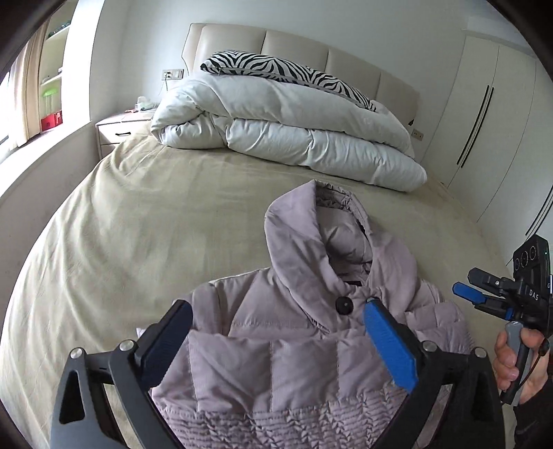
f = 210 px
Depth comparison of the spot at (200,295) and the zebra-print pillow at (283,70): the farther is the zebra-print pillow at (283,70).
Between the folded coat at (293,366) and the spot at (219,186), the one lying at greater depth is the spot at (219,186).
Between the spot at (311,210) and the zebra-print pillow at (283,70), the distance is 18.1 inches.
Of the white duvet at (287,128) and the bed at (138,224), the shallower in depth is the bed.
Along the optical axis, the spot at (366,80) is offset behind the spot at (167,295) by 34.1 inches.
